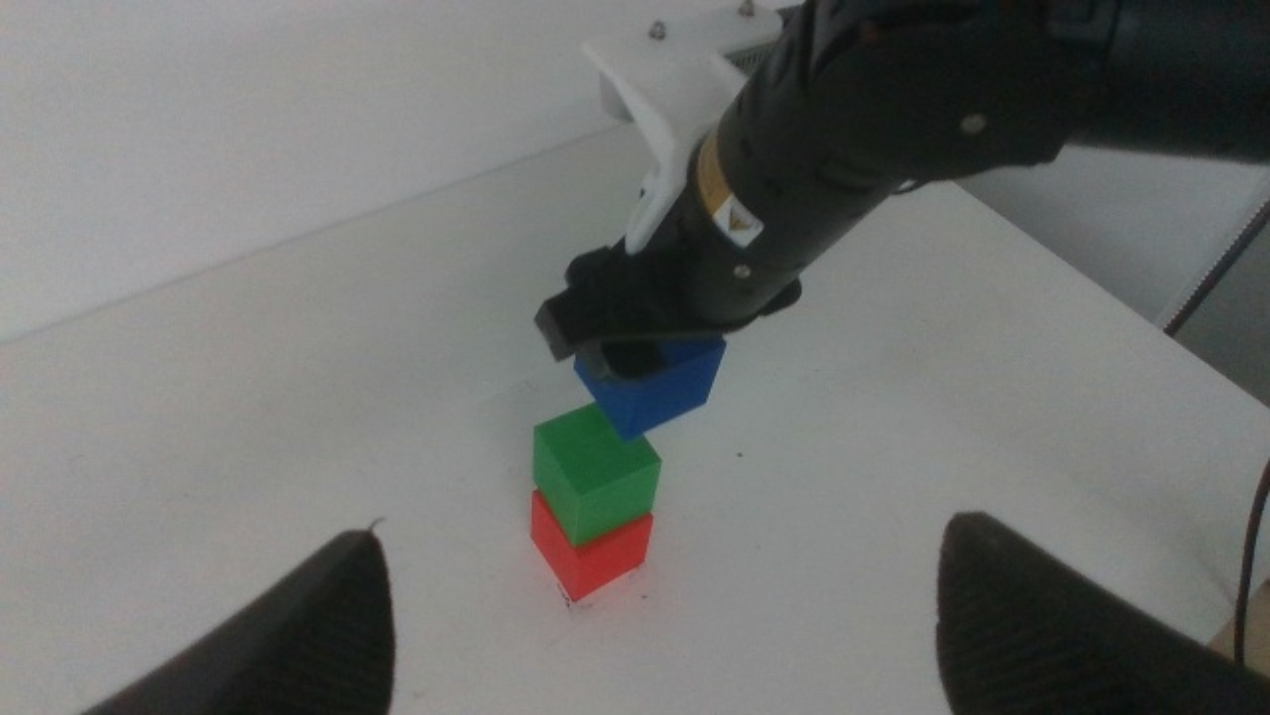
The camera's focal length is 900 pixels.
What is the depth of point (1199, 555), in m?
0.562
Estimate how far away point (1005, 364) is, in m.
0.649
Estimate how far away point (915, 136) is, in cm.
21.6
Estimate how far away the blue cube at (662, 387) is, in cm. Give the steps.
Actual size ≈ 5.8 cm
Edges: (595, 401), (716, 377)
Apparent size = √((716 - 595)² + (401 - 377)²) = 123 px
Distance from the camera = focal length × actual size / apparent size = 900 × 5.8 / 123 = 42.4 cm
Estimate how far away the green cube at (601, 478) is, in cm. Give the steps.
Actual size ≈ 6.5 cm
Edges: (570, 414), (624, 523)
Apparent size = √((624 - 570)² + (523 - 414)²) = 122 px
Distance from the camera = focal length × actual size / apparent size = 900 × 6.5 / 122 = 48.0 cm
